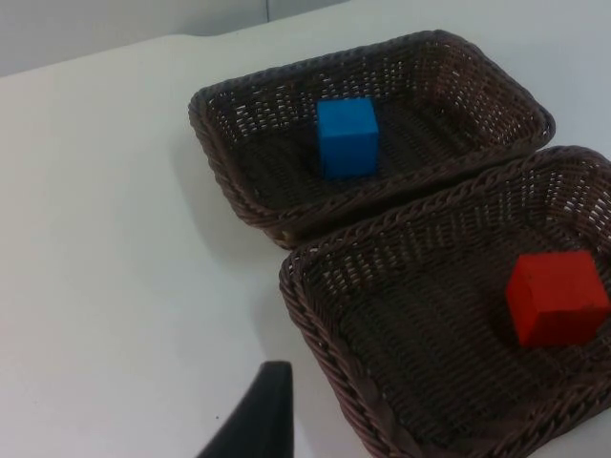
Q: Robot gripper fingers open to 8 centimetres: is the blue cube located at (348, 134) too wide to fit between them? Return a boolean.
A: False
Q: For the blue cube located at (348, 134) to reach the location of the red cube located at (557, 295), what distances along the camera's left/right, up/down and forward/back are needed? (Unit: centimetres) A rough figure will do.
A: 13 to the right / 13 down / 10 back
